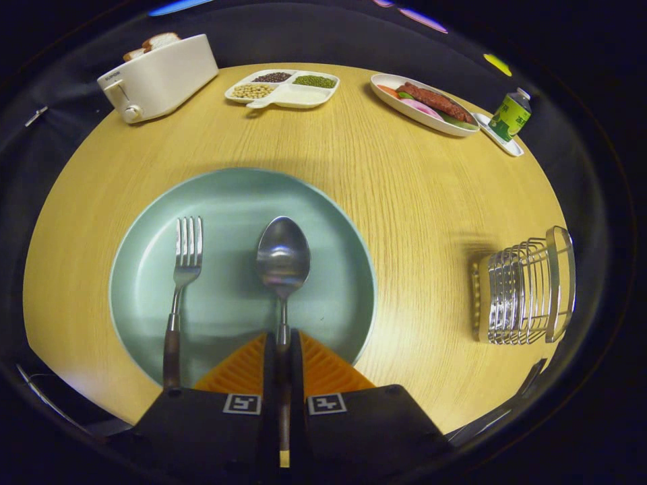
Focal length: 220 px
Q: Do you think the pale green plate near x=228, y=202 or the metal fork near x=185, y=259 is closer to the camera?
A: The nearer one is the metal fork.
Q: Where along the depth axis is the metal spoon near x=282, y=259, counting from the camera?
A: It's roughly 152 millimeters from the lens.
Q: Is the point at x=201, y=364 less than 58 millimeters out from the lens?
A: No
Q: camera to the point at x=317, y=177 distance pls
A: Its depth is about 201 millimeters.
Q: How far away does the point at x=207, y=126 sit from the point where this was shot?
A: I'd say 225 millimeters.
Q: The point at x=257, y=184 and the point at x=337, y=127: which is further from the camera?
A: The point at x=337, y=127 is the more distant one.
